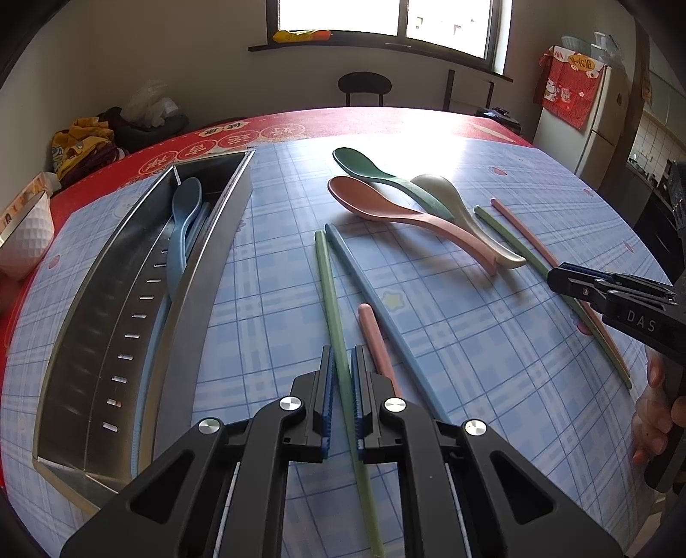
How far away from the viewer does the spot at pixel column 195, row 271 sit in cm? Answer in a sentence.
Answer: The estimated depth of the spot at pixel column 195, row 271 from the camera is 11.7 cm.
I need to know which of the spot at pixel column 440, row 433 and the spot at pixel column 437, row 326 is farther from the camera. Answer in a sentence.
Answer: Comparing the spot at pixel column 437, row 326 and the spot at pixel column 440, row 433, the more distant object is the spot at pixel column 437, row 326.
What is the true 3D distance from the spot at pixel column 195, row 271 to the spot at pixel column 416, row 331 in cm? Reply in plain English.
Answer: Straight-line distance, the spot at pixel column 195, row 271 to the spot at pixel column 416, row 331: 12.2 cm.
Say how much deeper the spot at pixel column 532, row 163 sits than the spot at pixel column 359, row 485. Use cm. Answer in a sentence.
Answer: The range offset of the spot at pixel column 532, row 163 beyond the spot at pixel column 359, row 485 is 26.6 cm.
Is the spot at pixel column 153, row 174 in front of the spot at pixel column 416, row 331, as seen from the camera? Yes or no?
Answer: No.
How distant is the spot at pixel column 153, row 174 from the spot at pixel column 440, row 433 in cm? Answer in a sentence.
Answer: Going straight from the spot at pixel column 440, row 433 to the spot at pixel column 153, row 174 covers 43.4 cm.
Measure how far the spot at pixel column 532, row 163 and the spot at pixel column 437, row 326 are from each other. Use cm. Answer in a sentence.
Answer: In the real scene, the spot at pixel column 532, row 163 and the spot at pixel column 437, row 326 are separated by 44.4 cm, point to point.
